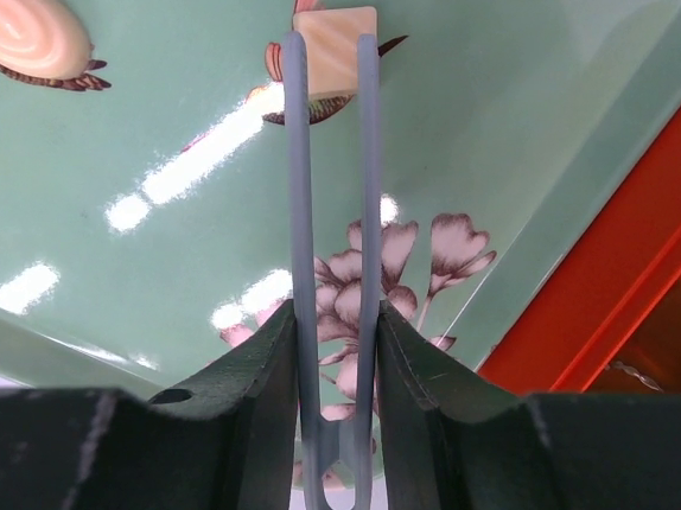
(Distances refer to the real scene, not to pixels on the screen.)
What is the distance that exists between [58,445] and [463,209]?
0.160m

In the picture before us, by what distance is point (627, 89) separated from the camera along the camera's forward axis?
0.528 ft

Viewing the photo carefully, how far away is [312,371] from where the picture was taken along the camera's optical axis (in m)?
0.127

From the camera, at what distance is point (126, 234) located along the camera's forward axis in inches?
6.81

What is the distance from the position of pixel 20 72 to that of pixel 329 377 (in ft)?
0.520

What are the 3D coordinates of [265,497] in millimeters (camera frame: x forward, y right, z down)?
(76, -12, 40)

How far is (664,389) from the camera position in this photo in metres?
0.157

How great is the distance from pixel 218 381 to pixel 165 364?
0.126 metres

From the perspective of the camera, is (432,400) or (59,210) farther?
(59,210)

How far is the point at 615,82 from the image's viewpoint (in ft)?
0.528

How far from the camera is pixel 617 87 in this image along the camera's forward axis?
0.161 meters

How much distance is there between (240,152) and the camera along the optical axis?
16.4 cm

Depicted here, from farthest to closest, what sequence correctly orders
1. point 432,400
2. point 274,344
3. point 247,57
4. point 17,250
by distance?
point 17,250 → point 247,57 → point 274,344 → point 432,400

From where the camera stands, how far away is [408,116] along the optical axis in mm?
162

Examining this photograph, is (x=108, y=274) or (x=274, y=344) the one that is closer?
(x=274, y=344)

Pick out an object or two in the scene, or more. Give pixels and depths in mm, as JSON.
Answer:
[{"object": "cream square chocolate", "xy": [333, 34], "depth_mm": 143}]

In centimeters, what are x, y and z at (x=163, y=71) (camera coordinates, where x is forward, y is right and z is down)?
(15.3, -5.9, -6.1)

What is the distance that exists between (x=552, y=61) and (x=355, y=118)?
0.070m
